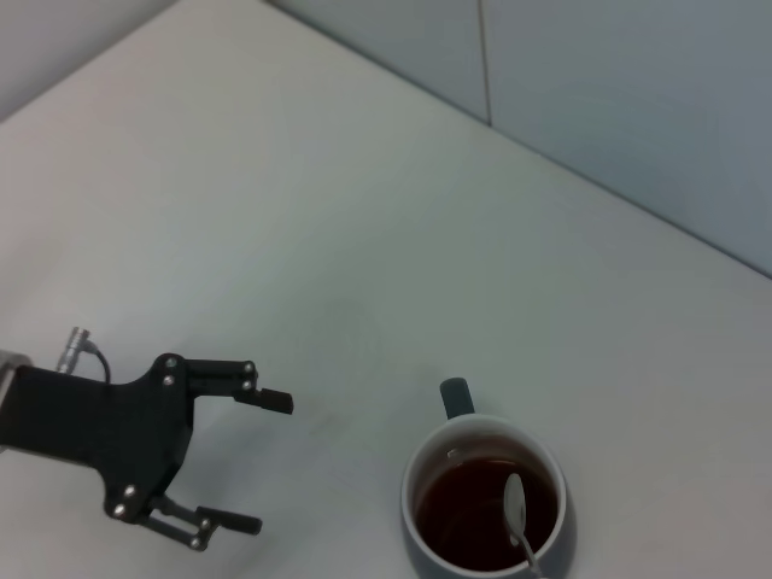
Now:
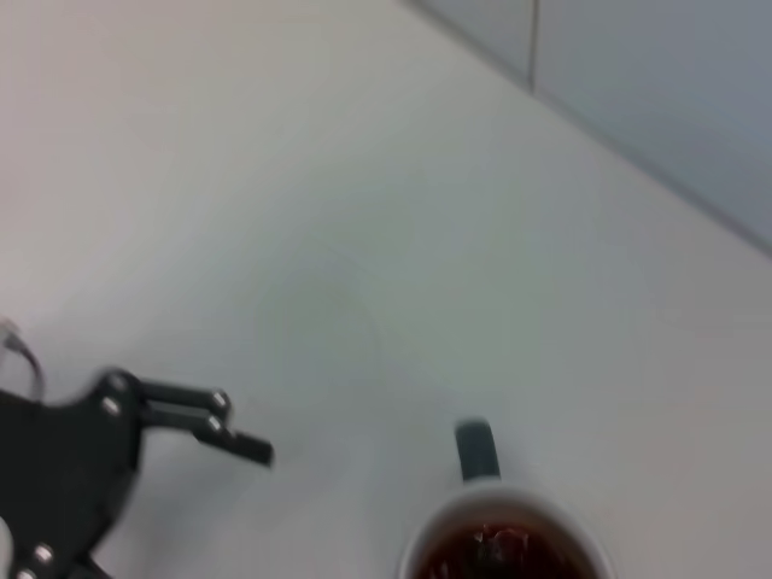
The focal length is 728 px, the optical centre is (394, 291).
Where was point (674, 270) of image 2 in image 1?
[613, 240]
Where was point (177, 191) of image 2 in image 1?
[199, 212]
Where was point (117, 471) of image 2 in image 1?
[177, 427]
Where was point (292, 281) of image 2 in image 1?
[300, 278]
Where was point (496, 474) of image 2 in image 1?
[472, 412]
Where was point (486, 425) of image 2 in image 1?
[463, 380]
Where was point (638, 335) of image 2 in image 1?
[585, 296]
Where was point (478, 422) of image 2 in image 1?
[456, 379]
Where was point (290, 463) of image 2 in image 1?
[309, 420]
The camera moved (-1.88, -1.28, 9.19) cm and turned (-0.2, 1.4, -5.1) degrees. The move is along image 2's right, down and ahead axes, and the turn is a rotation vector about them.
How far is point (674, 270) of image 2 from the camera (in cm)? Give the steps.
Match in image 1: (613, 240)
Lens distortion: small
Corrected for the turn = (613, 240) rotated by (0.2, -1.4, 5.1) degrees = (598, 257)
Parallax in x = 598 - 674 = -76 px
Pixels from centre = 598 - 394 = 204 px
Depth = (focal length × move right - pixels from centre × move ahead) / parallax = (728 × (-1.88) - 204 × 9.19) / (-76) = (-1368.64 - 1874.76) / (-76) = -3243.4 / (-76) = 42.7 cm
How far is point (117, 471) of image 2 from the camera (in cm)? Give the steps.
Match in image 1: (177, 427)
Lens distortion: small
Corrected for the turn = (177, 427) rotated by (0.2, -1.4, 5.1) degrees = (146, 405)
Parallax in y = 405 - 471 = -66 px
Pixels from centre = 405 - 291 = 114 px
Depth = (focal length × move down - pixels from centre × move ahead) / parallax = (728 × (-1.28) - 114 × 9.19) / (-66) = (-931.84 - 1047.66) / (-66) = -1979.5 / (-66) = 30.0 cm
